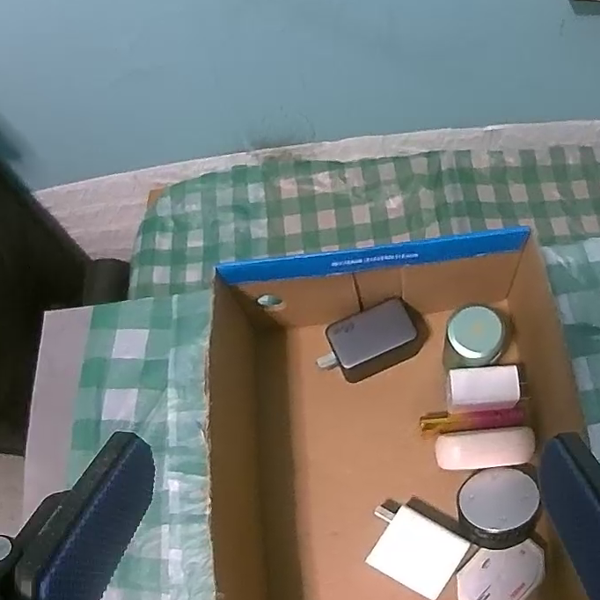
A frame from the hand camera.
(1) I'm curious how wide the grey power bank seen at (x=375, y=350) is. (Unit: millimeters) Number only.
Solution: 49
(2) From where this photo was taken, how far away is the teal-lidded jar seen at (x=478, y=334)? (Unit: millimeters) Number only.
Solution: 374
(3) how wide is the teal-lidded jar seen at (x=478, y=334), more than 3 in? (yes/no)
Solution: No
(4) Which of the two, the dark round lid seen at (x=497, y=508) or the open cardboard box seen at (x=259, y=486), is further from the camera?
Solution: open cardboard box
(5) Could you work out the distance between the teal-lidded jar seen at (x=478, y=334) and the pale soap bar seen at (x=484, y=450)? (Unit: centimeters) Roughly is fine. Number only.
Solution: 8
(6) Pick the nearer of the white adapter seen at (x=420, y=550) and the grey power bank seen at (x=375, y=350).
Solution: white adapter
